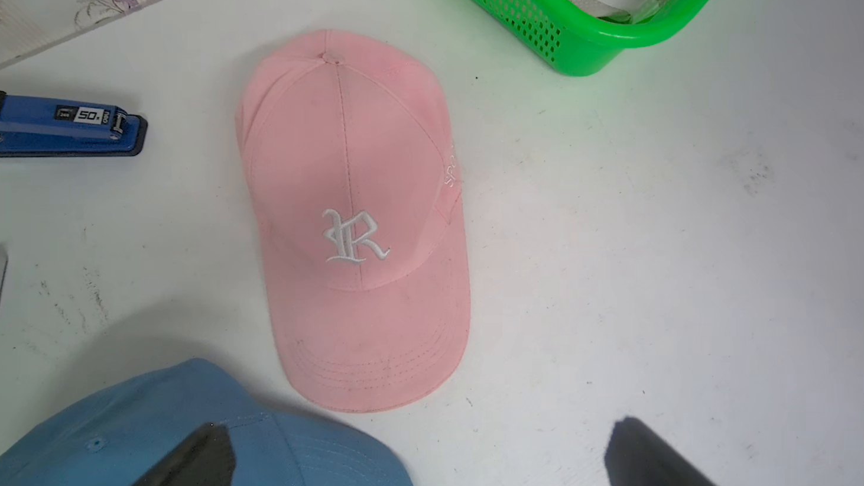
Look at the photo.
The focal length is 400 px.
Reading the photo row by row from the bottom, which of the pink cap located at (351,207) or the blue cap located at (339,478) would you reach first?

The blue cap.

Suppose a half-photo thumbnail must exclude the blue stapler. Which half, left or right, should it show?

Right.

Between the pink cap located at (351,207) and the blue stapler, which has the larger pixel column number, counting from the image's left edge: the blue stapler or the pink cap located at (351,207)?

The pink cap.

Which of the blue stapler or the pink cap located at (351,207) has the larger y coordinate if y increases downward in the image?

The pink cap.

